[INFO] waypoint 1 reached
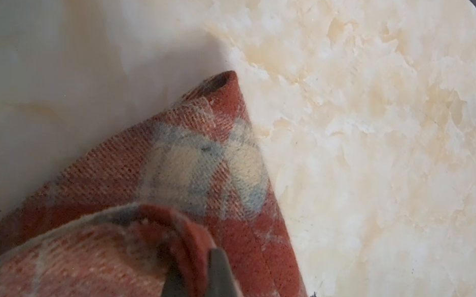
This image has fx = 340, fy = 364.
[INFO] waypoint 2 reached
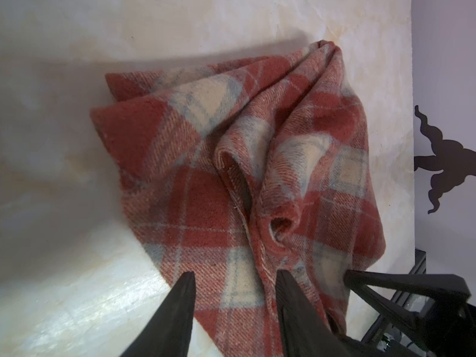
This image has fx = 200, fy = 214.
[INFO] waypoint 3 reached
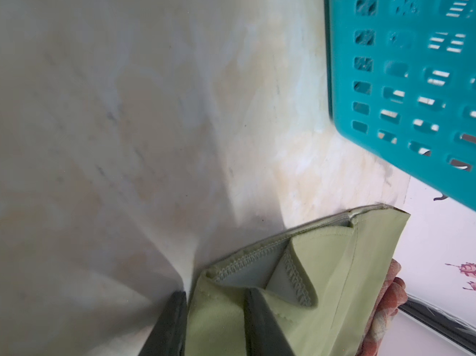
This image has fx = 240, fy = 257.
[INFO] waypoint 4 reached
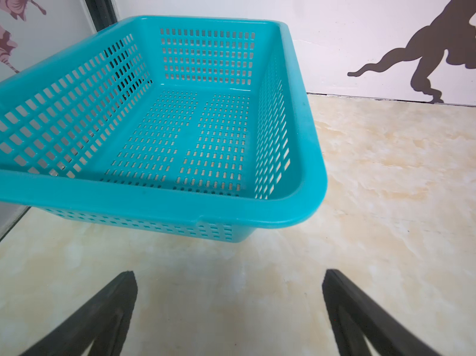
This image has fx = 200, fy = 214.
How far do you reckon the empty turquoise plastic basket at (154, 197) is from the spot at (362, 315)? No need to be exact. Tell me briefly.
Estimated: 4 inches.

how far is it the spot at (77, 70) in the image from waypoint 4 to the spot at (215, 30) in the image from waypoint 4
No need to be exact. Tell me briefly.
Around 8 inches, point to point.

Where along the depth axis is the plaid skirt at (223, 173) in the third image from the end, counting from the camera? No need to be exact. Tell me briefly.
It's roughly 5 inches from the lens.

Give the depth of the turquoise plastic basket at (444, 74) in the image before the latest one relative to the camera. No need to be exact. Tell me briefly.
4 inches.

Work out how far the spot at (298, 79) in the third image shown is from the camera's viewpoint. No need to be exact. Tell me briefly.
I'd say 4 inches.

